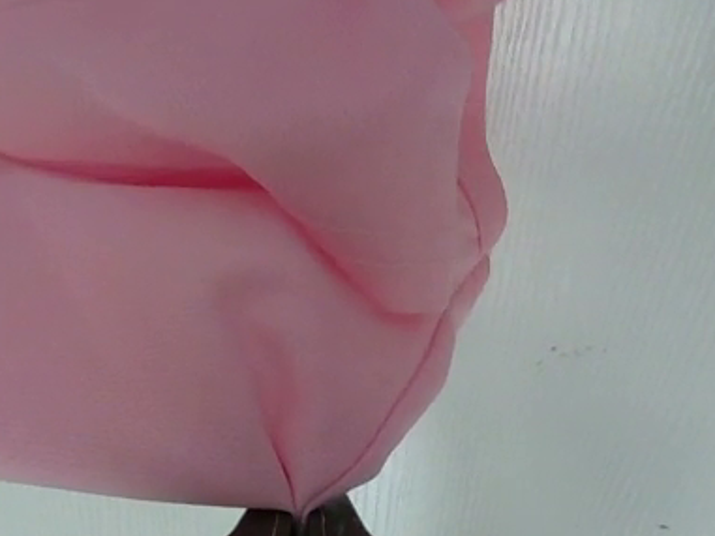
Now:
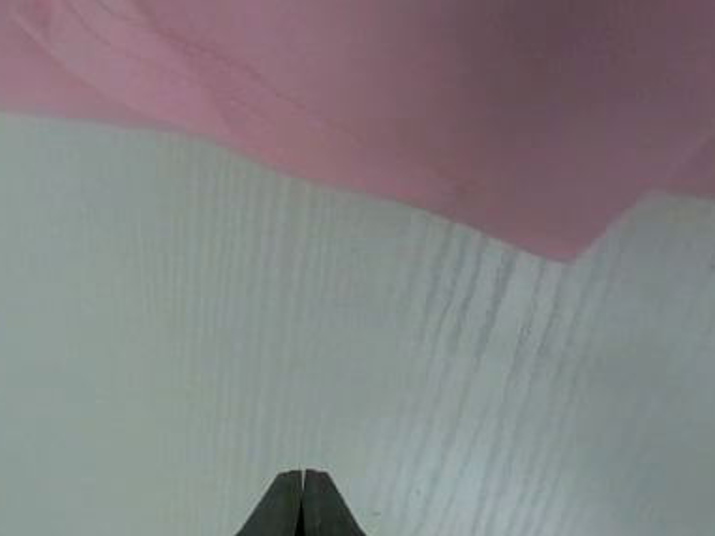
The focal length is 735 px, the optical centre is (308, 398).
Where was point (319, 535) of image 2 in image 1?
on the gripper
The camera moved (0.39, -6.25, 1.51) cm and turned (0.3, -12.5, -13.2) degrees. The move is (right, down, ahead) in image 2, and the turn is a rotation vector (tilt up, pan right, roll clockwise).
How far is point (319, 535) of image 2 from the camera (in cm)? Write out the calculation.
Match in image 1: it moves with the camera, so can't triangulate
Depth ≈ 10.5 cm
